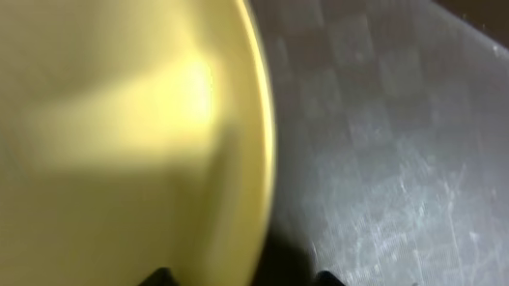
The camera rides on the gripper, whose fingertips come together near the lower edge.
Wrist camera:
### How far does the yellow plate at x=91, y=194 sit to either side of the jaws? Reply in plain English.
Laterally, the yellow plate at x=91, y=194 lies away from the gripper tips by 5 cm left.

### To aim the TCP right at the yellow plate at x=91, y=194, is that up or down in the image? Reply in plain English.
In the camera picture, the vertical way to aim at the yellow plate at x=91, y=194 is up.

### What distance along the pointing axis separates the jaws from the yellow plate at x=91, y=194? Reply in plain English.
In the gripper's forward direction, the gap from the tips to the yellow plate at x=91, y=194 measures 1 cm.

